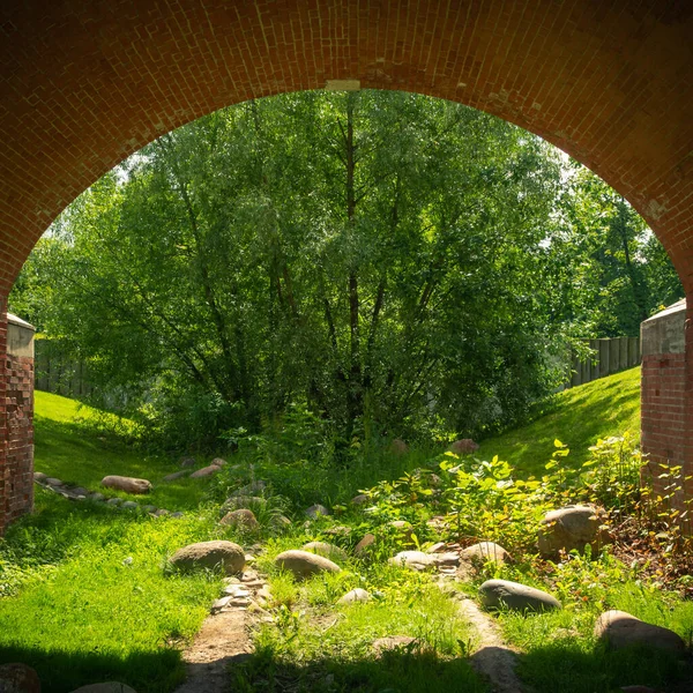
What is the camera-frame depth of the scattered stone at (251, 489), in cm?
870.3
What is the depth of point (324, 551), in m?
6.57
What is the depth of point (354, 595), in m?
5.45
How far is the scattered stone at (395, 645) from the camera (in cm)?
465.2
